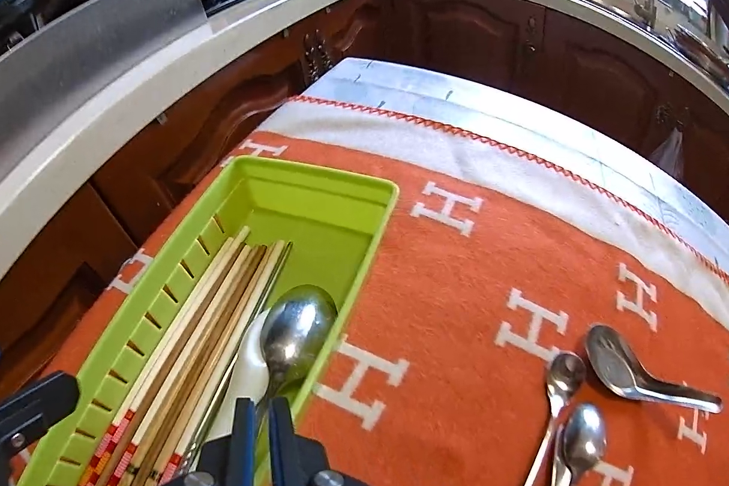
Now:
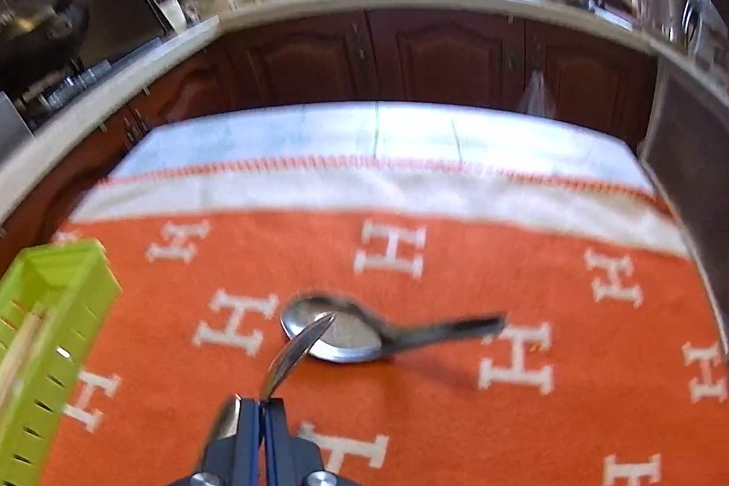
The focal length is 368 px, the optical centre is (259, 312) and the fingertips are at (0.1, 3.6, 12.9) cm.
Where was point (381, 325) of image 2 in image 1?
[641, 371]
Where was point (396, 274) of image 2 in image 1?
[644, 324]
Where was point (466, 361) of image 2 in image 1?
[674, 416]
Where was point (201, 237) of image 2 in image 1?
[474, 212]
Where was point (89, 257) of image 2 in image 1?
[391, 199]
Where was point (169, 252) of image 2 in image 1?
[440, 218]
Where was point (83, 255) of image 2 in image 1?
[374, 192]
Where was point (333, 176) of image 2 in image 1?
[584, 196]
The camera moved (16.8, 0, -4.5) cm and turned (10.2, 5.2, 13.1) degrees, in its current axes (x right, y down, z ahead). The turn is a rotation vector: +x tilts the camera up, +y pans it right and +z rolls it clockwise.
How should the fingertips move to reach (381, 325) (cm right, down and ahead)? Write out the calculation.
Same point in image 1: (641, 371)
Lens distortion: too large to triangulate
Estimated depth ≈ 19.5 cm
Right of the camera ≈ 6.7 cm
Down from the camera ≈ 0.7 cm
From the fingertips = (right, down, depth) − fingertips = (6.7, 0.7, 19.5) − (0.1, 3.6, 12.9) = (6.6, -2.9, 6.6) cm
Between the fingers? no
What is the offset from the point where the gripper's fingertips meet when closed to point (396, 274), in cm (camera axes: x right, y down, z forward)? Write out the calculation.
Same point in image 1: (644, 324)
Lens distortion: too large to triangulate
Estimated depth ≈ 22.0 cm
Right of the camera ≈ 8.7 cm
Down from the camera ≈ -2.4 cm
From the fingertips = (right, down, depth) − fingertips = (8.7, -2.4, 22.0) − (0.1, 3.6, 12.9) = (8.6, -6.0, 9.1) cm
Between the fingers? no
